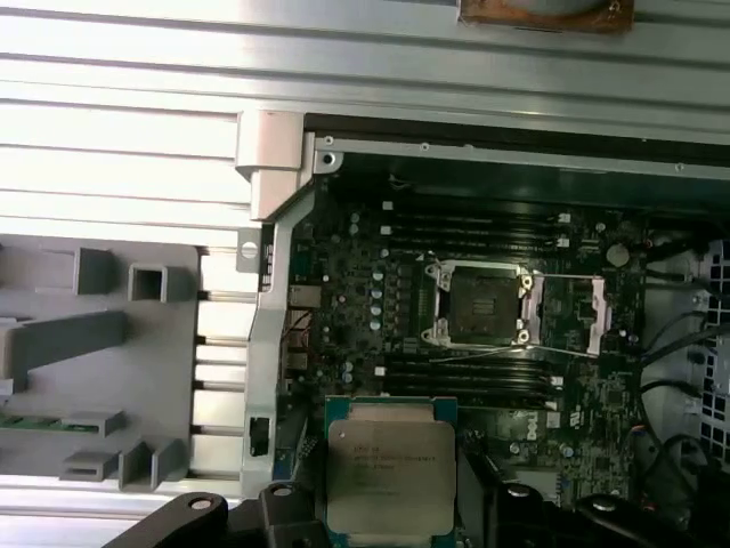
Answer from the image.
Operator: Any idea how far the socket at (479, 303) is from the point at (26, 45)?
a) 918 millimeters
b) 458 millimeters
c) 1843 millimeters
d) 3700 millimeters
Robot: b)
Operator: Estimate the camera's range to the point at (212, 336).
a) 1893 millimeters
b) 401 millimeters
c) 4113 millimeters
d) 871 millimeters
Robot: b)
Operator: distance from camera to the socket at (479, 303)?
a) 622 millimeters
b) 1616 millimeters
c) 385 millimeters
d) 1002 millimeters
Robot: c)
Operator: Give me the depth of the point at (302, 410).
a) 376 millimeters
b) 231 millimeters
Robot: a)
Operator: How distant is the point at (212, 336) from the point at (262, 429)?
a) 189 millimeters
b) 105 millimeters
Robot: a)
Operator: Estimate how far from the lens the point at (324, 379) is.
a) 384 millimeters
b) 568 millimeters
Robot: a)
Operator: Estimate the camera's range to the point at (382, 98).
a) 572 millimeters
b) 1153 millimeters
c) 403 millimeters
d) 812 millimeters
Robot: c)
